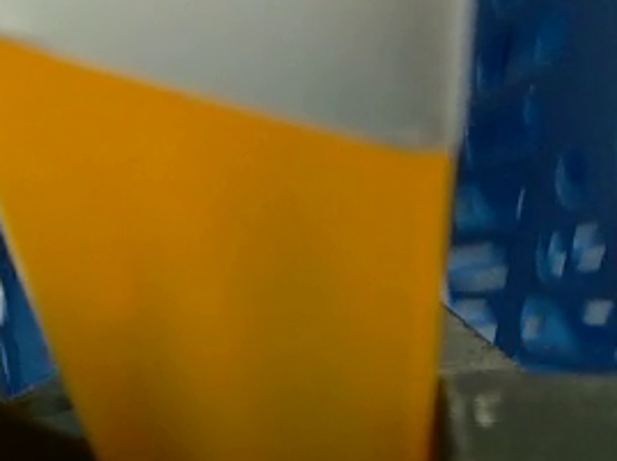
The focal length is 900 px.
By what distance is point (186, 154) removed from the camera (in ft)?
0.17

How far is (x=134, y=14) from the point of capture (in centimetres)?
4.8

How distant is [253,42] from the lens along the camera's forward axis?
47 millimetres

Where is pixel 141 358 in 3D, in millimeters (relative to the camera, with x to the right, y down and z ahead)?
(-10, 8, 59)

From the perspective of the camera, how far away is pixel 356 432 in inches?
2.33

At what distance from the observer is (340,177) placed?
0.166 ft

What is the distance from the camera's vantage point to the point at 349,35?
46 millimetres

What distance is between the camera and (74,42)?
0.161ft

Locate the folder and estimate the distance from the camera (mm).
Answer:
[235,333], 57 mm

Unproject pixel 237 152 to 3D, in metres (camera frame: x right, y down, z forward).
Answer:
(-0.004, -0.004, 0.051)

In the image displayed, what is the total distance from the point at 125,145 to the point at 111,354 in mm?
14

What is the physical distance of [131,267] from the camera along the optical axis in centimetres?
5.6
